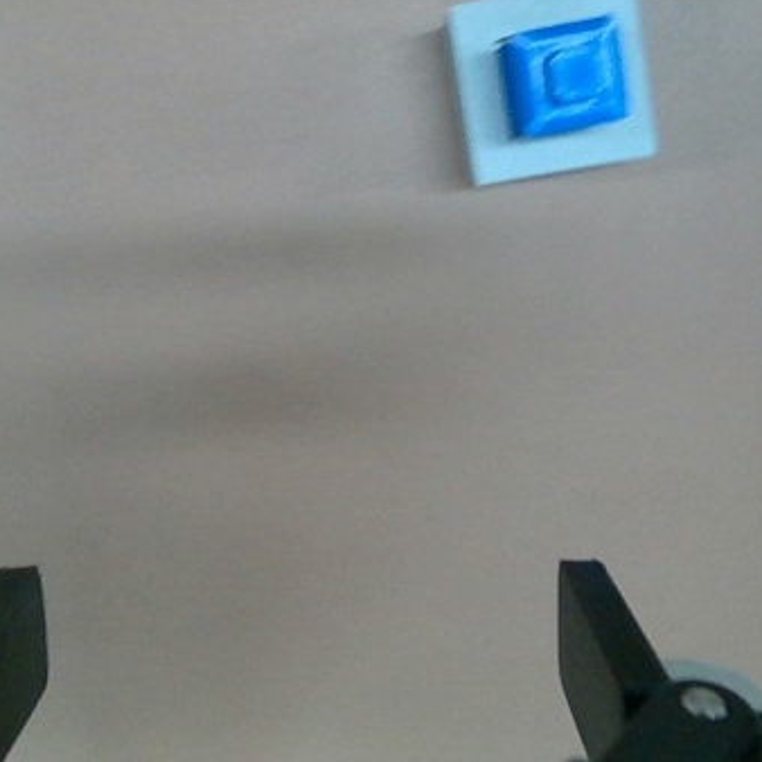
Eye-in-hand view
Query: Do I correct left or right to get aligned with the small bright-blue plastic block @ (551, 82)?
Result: Right.
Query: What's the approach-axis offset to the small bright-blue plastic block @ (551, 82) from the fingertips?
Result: About 274 mm.
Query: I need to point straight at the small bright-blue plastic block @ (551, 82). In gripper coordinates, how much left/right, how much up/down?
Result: 97 mm to the right / 103 mm up.
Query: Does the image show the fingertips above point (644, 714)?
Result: Yes.
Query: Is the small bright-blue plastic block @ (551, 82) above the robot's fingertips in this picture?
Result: Yes.
